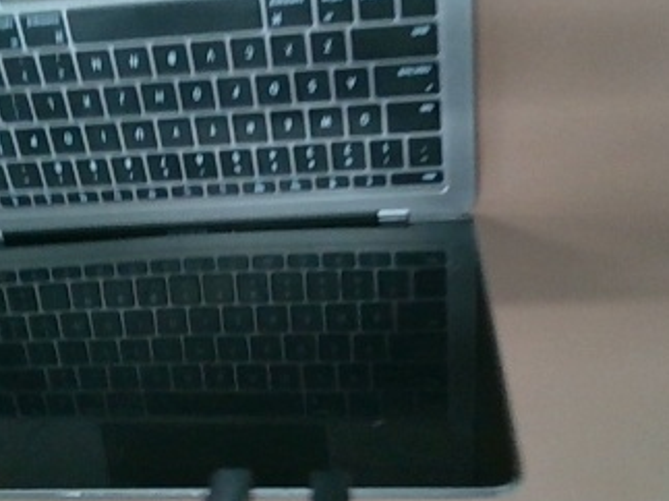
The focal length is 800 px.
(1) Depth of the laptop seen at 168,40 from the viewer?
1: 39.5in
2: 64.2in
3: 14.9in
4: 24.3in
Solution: 3
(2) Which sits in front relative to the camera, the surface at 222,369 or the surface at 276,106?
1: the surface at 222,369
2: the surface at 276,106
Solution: 1
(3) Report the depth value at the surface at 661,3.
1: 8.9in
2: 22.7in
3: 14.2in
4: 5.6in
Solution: 3
